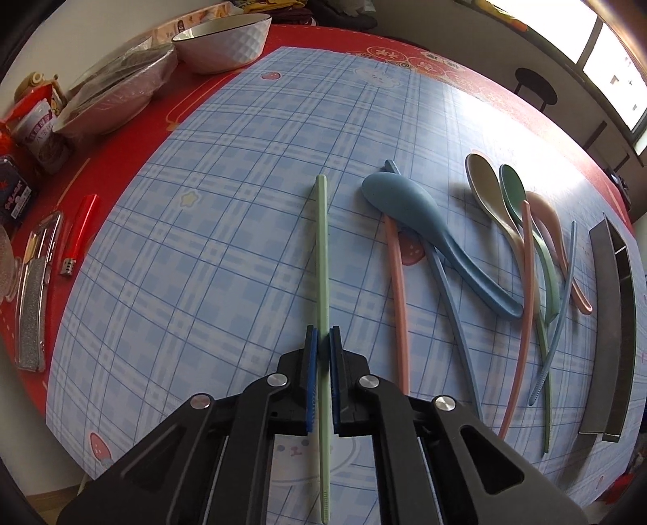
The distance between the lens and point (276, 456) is 10.6 cm.
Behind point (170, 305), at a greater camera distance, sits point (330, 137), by 6.0 cm.
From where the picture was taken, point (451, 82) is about 28.2 cm away.
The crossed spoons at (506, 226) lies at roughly 15.3 cm from the camera.
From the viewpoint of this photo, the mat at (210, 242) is 15.1 cm away.
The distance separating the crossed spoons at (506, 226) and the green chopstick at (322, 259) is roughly 14.6 cm.
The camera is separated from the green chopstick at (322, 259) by 14.6 cm.
